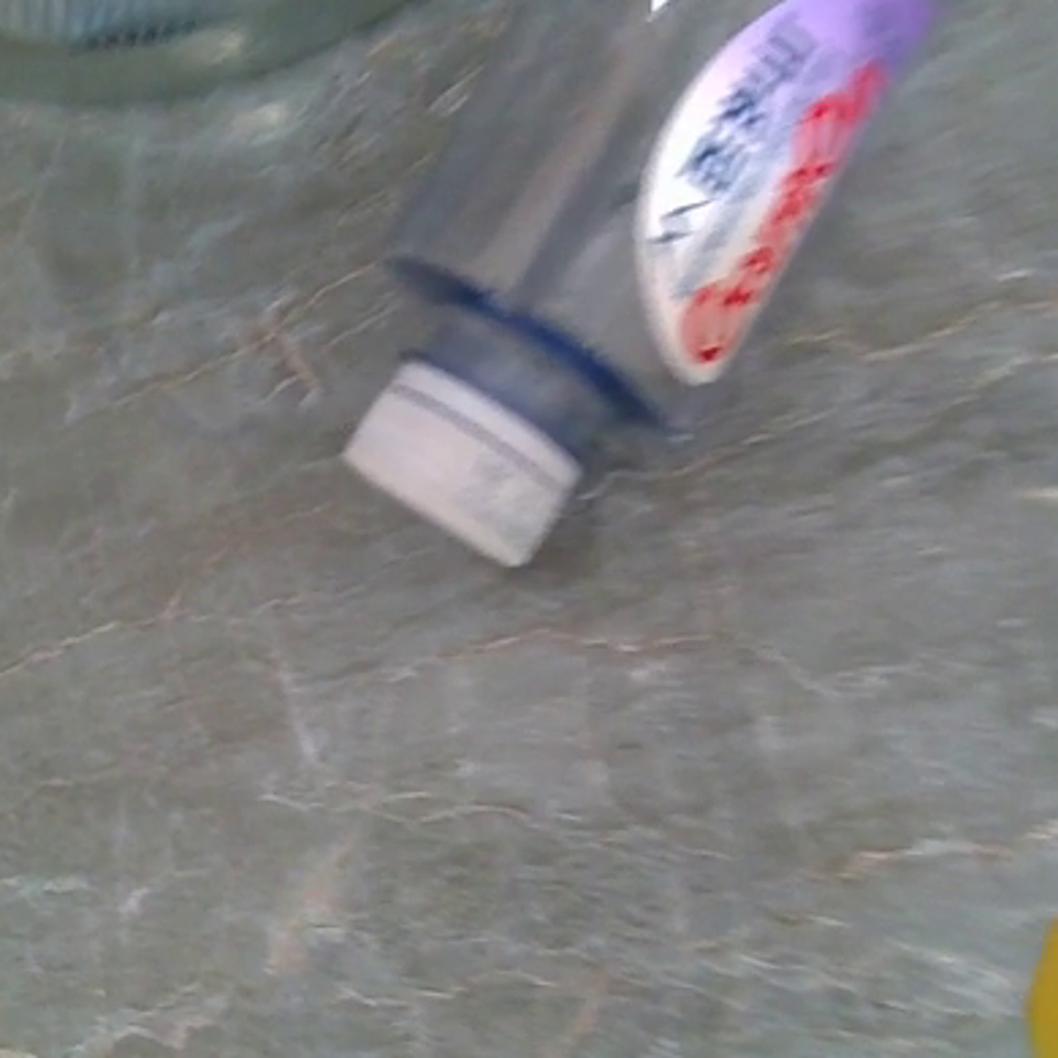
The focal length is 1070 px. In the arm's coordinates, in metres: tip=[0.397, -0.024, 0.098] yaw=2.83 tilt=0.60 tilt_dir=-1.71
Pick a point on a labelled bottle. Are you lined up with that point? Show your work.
Labelled bottle: pixel (665, 118)
Where the gripper would land if lowered straight down: (568, 845)
Error right in the image ≈ 0.019 m
Error up in the image ≈ 0.098 m
Image right, in the arm's axes = (cos(yaw), sin(yaw)) = (cos(2.83), sin(2.83)) = (-0.952, 0.307)
Image up, in the arm's axes = (-sin(yaw), cos(yaw)) = (-0.307, -0.952)
Move = error right * image right + error up * image up = 0.019 * (-0.952, 0.307) + 0.098 * (-0.307, -0.952) = (-0.048, -0.087) m
Goal = tip + move = (0.397, -0.024) + (-0.048, -0.087) = (0.349, -0.111) m
Length of the move = sqrt((-0.048)^2 + (-0.087)^2) = 0.099 m
Lined up (within 0.02 m)? 0.099 >= 0.02, so no
